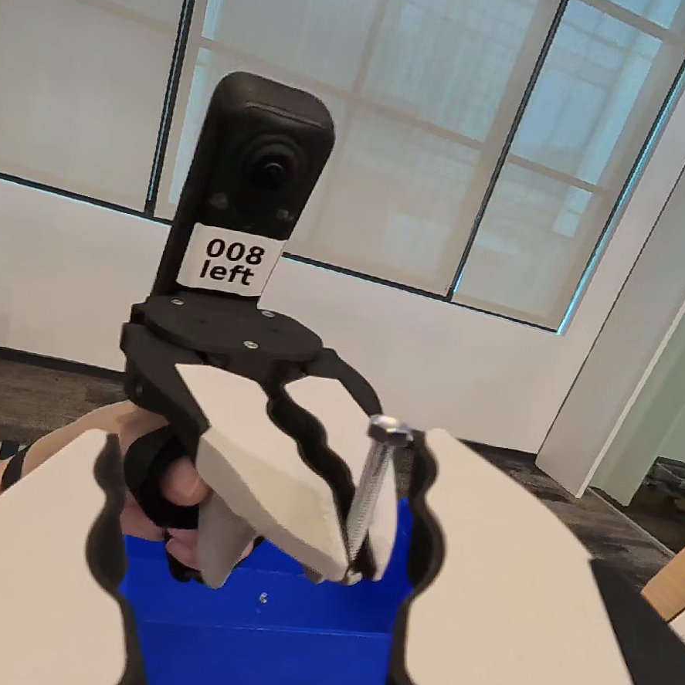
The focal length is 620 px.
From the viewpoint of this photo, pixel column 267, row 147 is 230 millimetres away.
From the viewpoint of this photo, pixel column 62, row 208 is 2628 millimetres away.
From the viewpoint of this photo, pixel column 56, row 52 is 2551 millimetres away.
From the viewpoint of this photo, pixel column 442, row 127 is 3151 millimetres away.
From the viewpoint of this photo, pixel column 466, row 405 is 3553 millimetres away.
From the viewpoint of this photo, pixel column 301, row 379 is 226 millimetres away.
